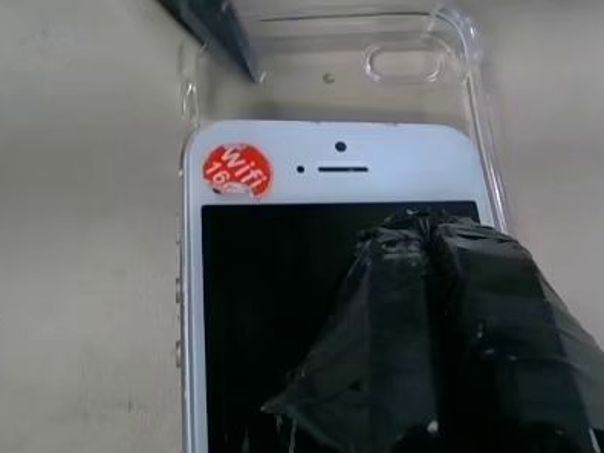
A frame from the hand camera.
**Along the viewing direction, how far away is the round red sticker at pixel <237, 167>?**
Close to 10 cm.

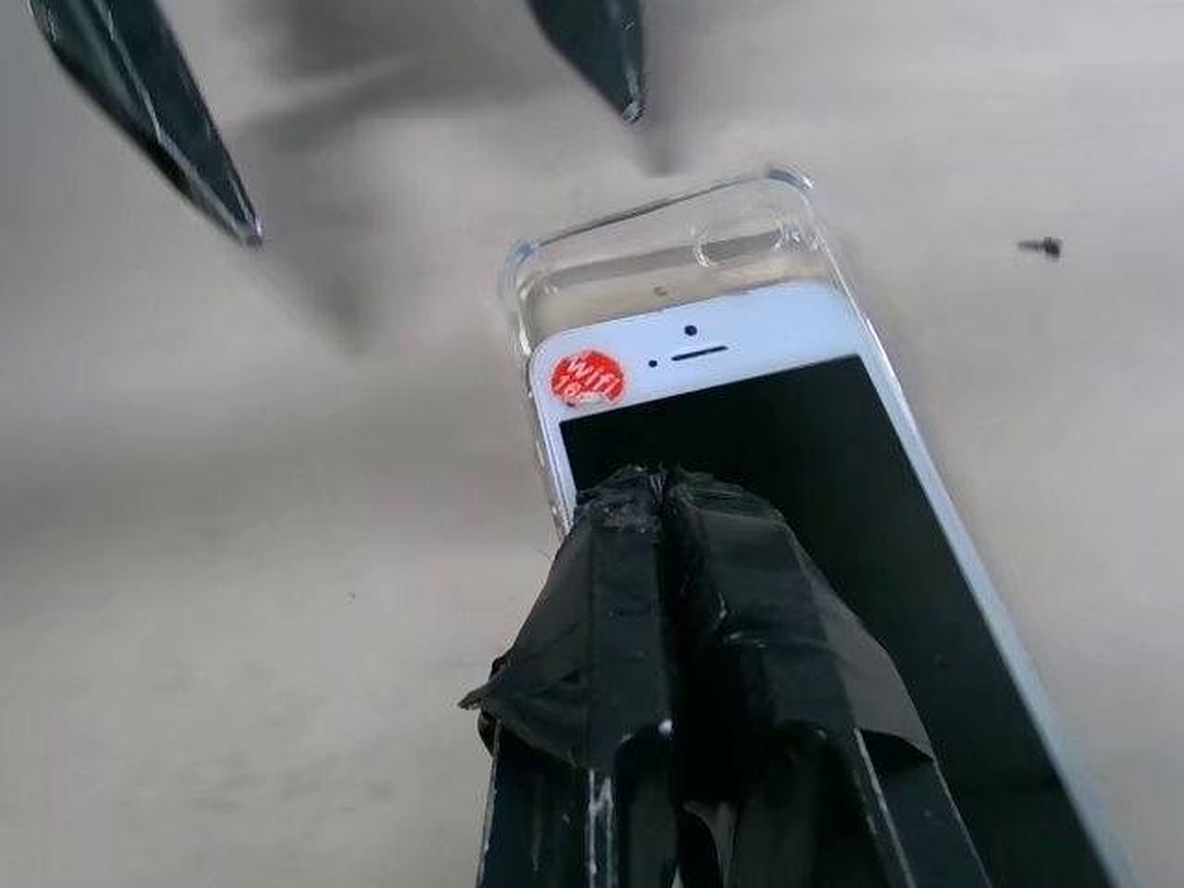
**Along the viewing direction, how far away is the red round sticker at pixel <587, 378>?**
Close to 12 cm.

